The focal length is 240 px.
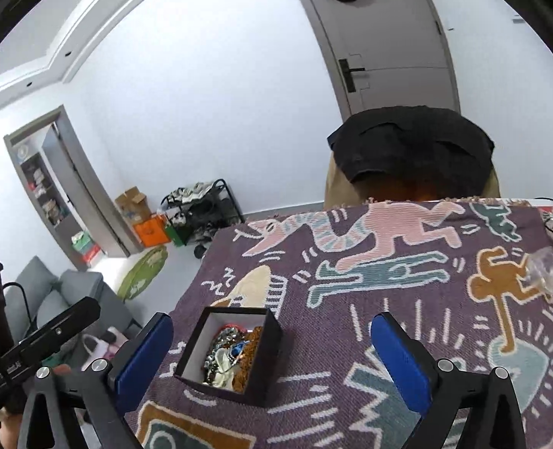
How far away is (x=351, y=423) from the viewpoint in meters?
0.17

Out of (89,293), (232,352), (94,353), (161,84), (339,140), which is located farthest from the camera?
(161,84)

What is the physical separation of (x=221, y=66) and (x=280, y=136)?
695 mm

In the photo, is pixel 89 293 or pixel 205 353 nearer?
pixel 205 353

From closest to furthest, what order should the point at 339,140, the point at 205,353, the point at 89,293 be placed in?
the point at 205,353, the point at 339,140, the point at 89,293

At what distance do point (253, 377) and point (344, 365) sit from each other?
11.0 centimetres

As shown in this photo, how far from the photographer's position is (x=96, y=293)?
1103 mm

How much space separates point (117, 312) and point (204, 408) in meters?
1.42

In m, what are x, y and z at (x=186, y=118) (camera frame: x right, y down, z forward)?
(-0.704, -0.862, 1.660)

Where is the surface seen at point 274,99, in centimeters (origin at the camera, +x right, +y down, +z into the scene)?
(-0.9, -87.2, 147.4)

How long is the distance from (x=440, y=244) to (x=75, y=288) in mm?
1906

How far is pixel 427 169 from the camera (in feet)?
1.67

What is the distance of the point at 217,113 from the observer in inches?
63.11

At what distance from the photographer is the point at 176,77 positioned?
145.5cm

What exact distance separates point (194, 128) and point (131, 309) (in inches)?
62.69

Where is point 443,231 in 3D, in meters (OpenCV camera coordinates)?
(0.306, 0.005, 0.353)

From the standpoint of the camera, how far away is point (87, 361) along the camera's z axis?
0.88m

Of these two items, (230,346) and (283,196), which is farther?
(283,196)

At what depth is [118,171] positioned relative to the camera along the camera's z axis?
82.72 inches

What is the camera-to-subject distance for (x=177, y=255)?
6.909 ft

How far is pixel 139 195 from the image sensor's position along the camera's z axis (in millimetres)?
2212

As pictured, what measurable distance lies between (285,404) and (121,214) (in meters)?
2.73
